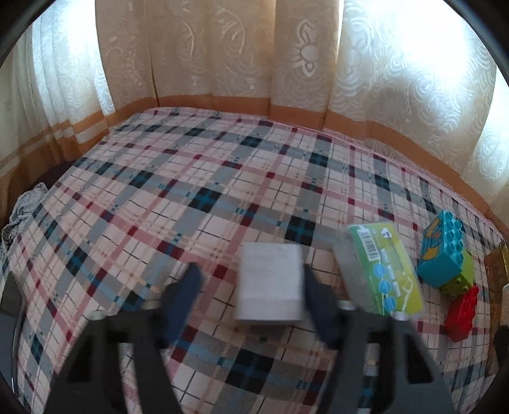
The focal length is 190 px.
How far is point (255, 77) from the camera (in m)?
0.233
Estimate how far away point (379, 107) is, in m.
0.206
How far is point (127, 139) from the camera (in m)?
0.244
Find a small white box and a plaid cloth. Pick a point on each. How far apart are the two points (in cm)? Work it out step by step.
Small white box: at (271, 275), depth ≈ 10.4 cm
Plaid cloth: at (181, 186), depth ≈ 17.5 cm
Gap in the image plane ≈ 9.8 cm
Depth gap = 17.5 - 10.4 = 7.1 cm
Distance = sqrt(gap in the image plane^2 + depth gap^2) = sqrt(9.8^2 + 7.1^2) = 12.1 cm
